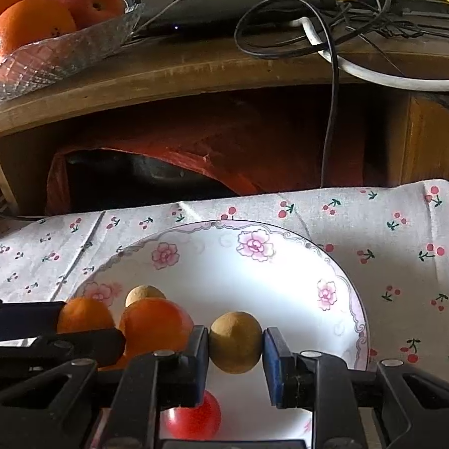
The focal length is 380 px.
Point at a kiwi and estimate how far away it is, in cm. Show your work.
Pixel: (235, 334)
Endpoints: (236, 311), (236, 373)
Span in the image = 373 - 311 = 62 px
Physical span ≈ 2.4 cm
Depth = focal length × physical span / span in the image = 380 × 2.4 / 62 = 14.7 cm
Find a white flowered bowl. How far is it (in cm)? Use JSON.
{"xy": [213, 268], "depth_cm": 25.2}
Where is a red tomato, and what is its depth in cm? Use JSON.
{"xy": [199, 422], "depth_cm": 16.1}
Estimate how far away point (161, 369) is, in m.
0.098
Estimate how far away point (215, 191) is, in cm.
37.0
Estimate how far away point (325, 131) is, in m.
0.397
